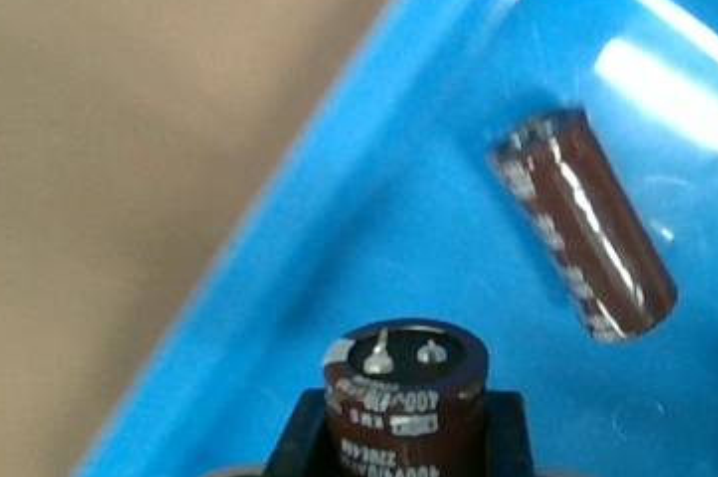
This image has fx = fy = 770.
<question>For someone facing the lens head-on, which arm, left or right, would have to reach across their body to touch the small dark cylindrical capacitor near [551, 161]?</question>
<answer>Right.</answer>
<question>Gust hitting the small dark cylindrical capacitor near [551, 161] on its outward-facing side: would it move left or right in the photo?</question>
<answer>Left.</answer>
